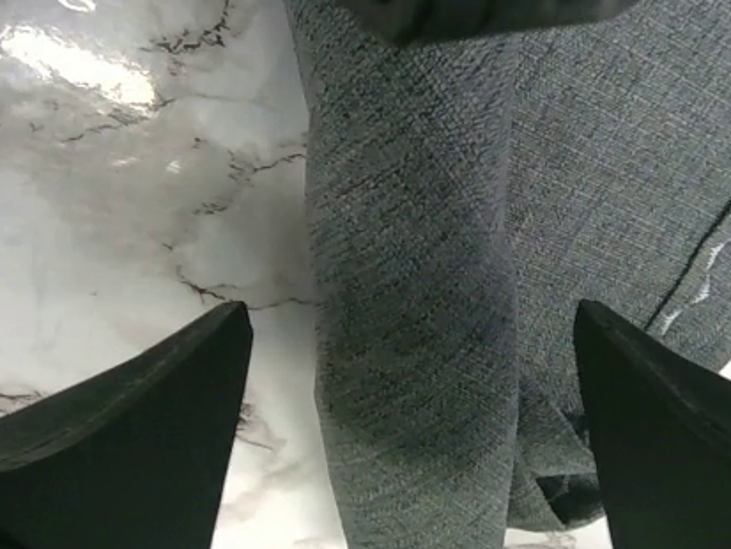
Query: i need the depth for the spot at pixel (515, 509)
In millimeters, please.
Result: 197
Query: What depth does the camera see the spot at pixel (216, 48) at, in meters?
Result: 0.147
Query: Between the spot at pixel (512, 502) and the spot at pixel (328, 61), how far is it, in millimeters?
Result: 133
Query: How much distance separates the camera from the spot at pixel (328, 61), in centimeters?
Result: 12.2
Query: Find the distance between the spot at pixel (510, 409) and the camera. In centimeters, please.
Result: 15.9
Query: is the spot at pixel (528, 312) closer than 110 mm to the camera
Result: No.
